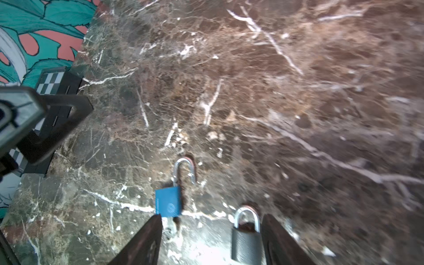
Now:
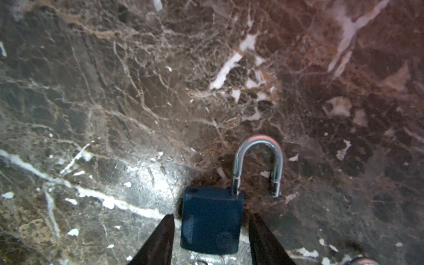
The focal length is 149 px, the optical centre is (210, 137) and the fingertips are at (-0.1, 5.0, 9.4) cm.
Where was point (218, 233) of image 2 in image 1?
[168, 204]
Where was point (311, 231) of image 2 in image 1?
[218, 200]
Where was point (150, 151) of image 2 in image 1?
[146, 178]
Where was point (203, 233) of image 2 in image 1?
[162, 207]
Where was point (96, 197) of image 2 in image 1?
[127, 206]
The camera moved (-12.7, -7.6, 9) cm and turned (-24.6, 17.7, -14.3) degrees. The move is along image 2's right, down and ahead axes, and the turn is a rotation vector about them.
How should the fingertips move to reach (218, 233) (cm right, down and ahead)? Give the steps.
Same point in image 1: (168, 204)
Lens distortion: small
Corrected for the turn = (168, 204) rotated by (24.6, -17.7, 14.3) degrees = (109, 122)
Disparity in y = 122 − 233 = -111 px
Pixels from centre = 122 − 137 = -15 px
Depth = (focal length × move down − pixels from centre × move ahead) ÷ disparity = (149 × (-7.6) − (-15) × 9) ÷ (-111) = (-1132.4 − (-135)) ÷ (-111) = -997.4 ÷ (-111) = 9.0 cm
Right of the camera ≈ 0.5 cm
Down from the camera ≈ 5.4 cm
From the fingertips = (right, down, depth) − fingertips = (0.5, 5.4, 9.0) − (-0.1, 5.0, 9.4) = (0.6, 0.4, -0.4) cm
If I closed now, would that point be between the fingertips? yes
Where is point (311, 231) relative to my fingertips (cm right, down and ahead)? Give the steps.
Same point in image 1: (218, 200)
Lens distortion: small
Corrected for the turn = (218, 200) rotated by (24.6, -17.7, 14.3) degrees = (165, 128)
Disparity in x = 165 − 311 = -146 px
Pixels from centre = 165 − 210 = -45 px
Depth = (focal length × move right − pixels from centre × move ahead) ÷ disparity = (149 × (-12.7) − (-45) × 9) ÷ (-146) = (-1892.3 − (-405)) ÷ (-146) = -1487.3 ÷ (-146) = 10.2 cm
Right of the camera ≈ 7.0 cm
Down from the camera ≈ 6.1 cm
From the fingertips = (right, down, depth) − fingertips = (7.0, 6.1, 10.2) − (-0.1, 5.0, 9.4) = (7.1, 1.1, 0.8) cm
If I closed now, would that point be between the fingertips? no
